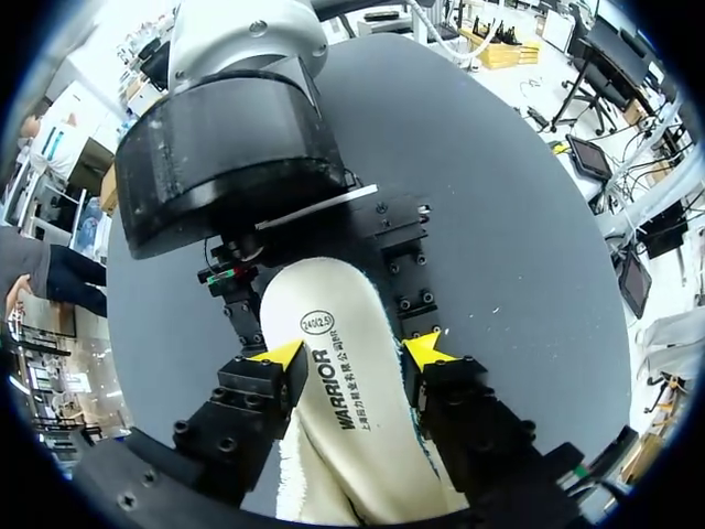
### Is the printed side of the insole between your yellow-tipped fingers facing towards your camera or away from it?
Towards the camera.

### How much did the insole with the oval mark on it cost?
I can't tell that from the photo.

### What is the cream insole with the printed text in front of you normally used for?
It goes inside a shoe to cushion and support the foot.

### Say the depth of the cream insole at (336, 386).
9.9 centimeters

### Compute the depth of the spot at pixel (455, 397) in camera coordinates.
6.0 centimeters

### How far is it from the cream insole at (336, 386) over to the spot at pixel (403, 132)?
20.4 centimeters

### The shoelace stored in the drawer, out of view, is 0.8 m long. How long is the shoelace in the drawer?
0.8 m.

